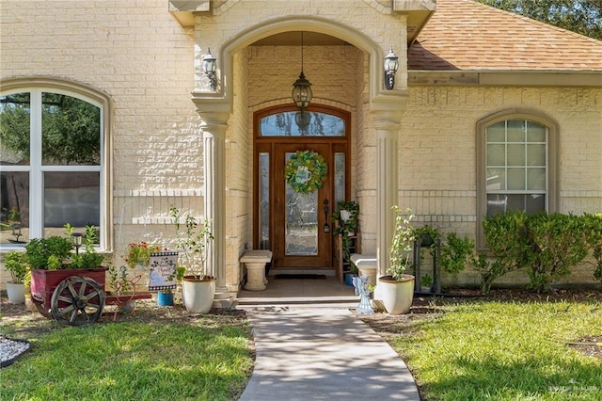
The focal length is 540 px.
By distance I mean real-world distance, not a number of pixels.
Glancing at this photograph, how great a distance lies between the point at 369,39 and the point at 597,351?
459 cm

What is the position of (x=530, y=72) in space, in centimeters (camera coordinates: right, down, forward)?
(359, -200, 841)

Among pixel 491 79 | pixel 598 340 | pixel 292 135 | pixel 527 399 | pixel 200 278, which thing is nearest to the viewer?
pixel 527 399

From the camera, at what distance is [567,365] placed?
186 inches

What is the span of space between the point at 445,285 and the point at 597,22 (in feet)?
53.2

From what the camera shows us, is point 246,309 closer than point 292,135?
Yes

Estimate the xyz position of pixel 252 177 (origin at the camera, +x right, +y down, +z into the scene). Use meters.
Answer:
(-0.91, -0.43, 10.05)

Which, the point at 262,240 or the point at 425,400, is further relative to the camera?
the point at 262,240

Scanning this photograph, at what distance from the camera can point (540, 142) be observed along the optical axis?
352 inches

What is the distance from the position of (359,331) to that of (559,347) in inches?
81.0

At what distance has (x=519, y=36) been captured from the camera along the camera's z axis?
956cm

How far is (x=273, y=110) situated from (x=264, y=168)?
1115 mm

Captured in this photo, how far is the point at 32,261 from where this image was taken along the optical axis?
6.44 meters

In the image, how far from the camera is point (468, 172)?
8781mm

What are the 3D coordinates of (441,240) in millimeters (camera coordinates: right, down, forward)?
(2292, 652, 8742)

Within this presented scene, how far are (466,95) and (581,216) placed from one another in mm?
2692

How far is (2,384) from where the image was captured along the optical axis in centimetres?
434

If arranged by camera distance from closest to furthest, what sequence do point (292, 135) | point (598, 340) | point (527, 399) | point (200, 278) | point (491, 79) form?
point (527, 399) → point (598, 340) → point (200, 278) → point (491, 79) → point (292, 135)

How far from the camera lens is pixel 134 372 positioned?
454cm

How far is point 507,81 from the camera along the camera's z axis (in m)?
8.45

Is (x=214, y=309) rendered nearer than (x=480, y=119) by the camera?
Yes

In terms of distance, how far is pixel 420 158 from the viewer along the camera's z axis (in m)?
8.76

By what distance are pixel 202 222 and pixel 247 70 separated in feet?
10.4
